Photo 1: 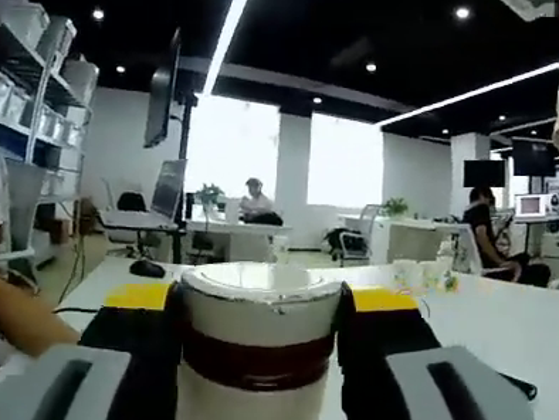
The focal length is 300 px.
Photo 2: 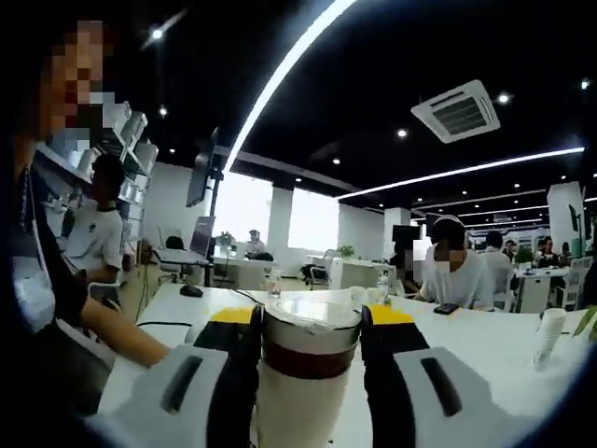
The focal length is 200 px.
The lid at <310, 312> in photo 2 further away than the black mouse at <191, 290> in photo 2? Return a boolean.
false
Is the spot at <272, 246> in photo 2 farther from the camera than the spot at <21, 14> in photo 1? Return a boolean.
true
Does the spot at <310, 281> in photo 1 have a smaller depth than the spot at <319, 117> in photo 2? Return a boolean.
true
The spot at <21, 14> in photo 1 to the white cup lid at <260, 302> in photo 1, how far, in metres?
around 2.25 m
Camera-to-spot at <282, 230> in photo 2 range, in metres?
around 4.85 m
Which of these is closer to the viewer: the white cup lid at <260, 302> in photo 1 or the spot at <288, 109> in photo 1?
the white cup lid at <260, 302> in photo 1
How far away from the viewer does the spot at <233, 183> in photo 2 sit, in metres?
around 4.49 m
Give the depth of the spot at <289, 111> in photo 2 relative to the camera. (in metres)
around 2.65 m
